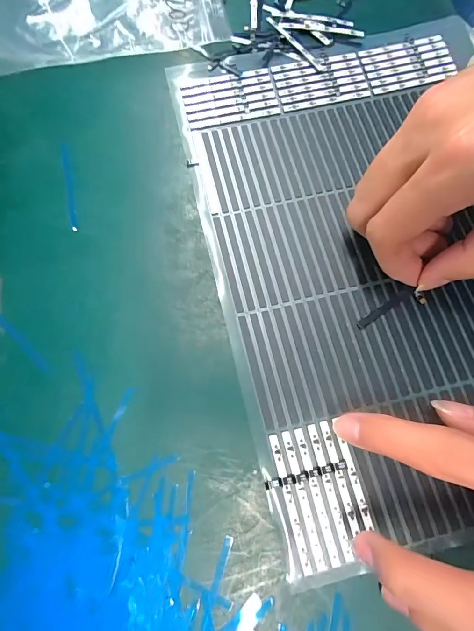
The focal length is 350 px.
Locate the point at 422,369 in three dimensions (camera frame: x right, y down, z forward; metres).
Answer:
(0.098, 0.029, 0.184)

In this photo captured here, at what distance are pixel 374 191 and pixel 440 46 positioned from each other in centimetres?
16.5

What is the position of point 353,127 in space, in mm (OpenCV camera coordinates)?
(77, -124, 229)

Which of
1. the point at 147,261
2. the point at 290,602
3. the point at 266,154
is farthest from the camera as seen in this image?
the point at 266,154

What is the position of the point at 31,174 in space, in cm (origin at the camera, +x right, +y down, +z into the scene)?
(-12.6, -8.7, 21.4)

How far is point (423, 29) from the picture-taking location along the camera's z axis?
24.8 cm

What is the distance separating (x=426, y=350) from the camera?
187 mm

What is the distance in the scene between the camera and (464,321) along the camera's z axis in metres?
0.19

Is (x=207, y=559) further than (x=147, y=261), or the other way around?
(x=147, y=261)

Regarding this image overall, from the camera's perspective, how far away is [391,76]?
0.24 m

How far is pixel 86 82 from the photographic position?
23.1 centimetres

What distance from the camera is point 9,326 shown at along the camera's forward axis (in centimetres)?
18.2

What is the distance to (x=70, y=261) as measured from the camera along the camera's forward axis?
0.20m

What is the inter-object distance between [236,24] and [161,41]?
0.191ft

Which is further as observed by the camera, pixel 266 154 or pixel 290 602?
pixel 266 154

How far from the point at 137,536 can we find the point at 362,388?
129 millimetres

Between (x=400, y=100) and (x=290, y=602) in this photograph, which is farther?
(x=400, y=100)

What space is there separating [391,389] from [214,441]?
0.311ft

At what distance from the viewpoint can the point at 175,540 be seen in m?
0.16

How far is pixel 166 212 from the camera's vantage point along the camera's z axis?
209mm

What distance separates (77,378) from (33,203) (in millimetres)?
111

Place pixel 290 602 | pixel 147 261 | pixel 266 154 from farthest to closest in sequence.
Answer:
1. pixel 266 154
2. pixel 147 261
3. pixel 290 602

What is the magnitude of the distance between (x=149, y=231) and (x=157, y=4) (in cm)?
17.9
